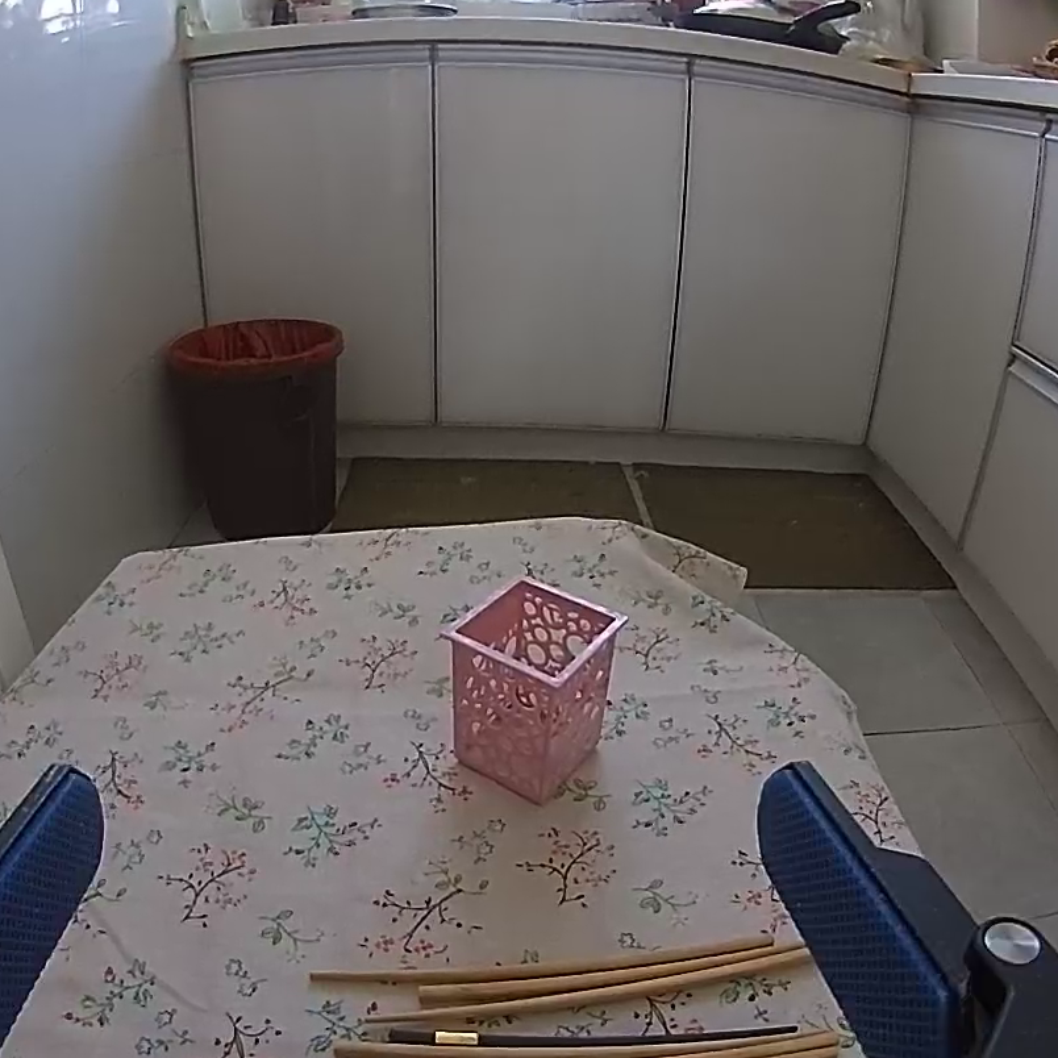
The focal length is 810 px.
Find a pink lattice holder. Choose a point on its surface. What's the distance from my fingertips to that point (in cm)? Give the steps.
Where the fingertips would meet: pixel (432, 761), depth ≈ 13.1 cm
Pink lattice holder: pixel (540, 678), depth ≈ 41.6 cm
Forward = object depth - fingertip depth = 41.6 - 13.1 = 28.5 cm
Right of the fingertips ≈ 5.5 cm
Down from the fingertips ≈ 3.2 cm
Straight-line distance = sqrt(forward^2 + right^2 + down^2) = sqrt(28.5^2 + 5.5^2 + 3.2^2) = 29.2 cm
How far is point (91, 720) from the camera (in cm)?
53.1
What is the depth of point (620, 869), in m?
0.42
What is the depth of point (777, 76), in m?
1.06
